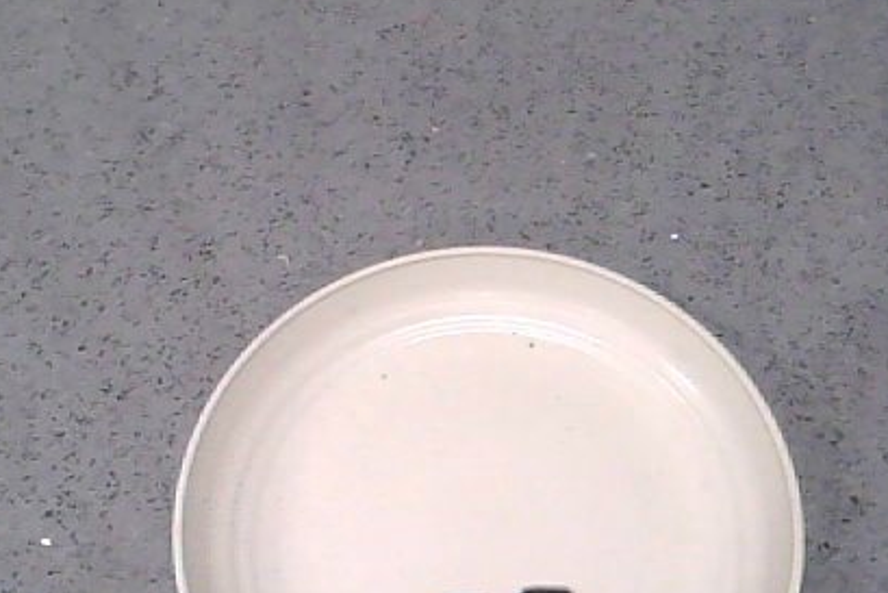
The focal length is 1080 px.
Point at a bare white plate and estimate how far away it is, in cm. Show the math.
Pixel: (465, 420)
Edge pixels: (174, 533), (796, 486)
Span in the image = √((796 - 174)² + (533 - 486)²) = 624 px
Real span ≈ 19.3 cm
Distance = focal length × real span / span in the image = 1080 × 19.3 / 624 = 33.4 cm
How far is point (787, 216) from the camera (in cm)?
43.6
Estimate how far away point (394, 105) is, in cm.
45.8
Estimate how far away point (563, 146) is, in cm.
44.9
